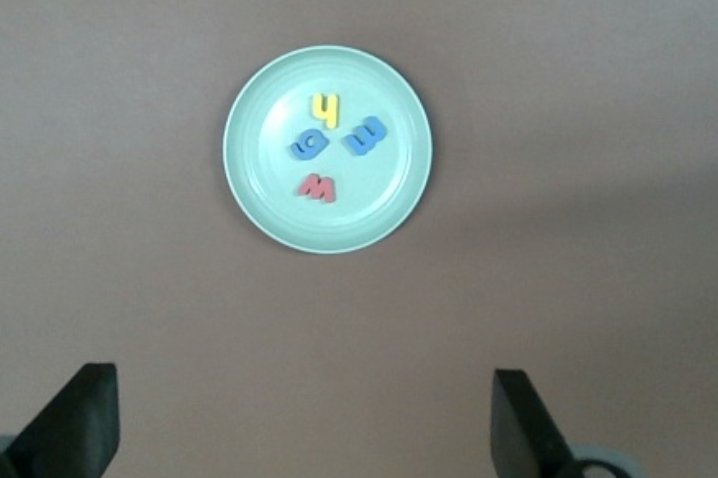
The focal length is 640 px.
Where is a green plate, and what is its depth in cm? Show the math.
Location: (268, 205)
Edges: (222, 149), (431, 149)
Apparent size = 431 - 222 = 209 px
Real size ≈ 20.1 cm
Depth = focal length · real size / apparent size = 640 · 20.1 / 209 = 61.6 cm
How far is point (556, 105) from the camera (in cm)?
63.5
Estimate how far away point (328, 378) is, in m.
0.657
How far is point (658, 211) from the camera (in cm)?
64.8
